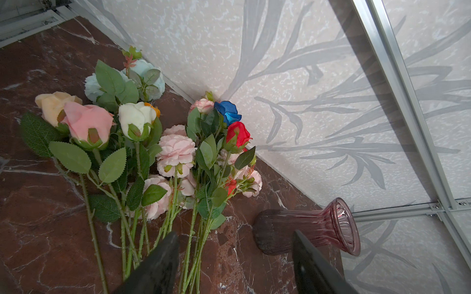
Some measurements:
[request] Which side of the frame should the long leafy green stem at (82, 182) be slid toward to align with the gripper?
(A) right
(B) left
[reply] (A) right
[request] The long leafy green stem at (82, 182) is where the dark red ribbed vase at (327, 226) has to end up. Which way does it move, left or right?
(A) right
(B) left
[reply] (B) left
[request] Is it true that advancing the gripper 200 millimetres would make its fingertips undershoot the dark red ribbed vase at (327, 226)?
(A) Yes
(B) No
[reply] (B) No
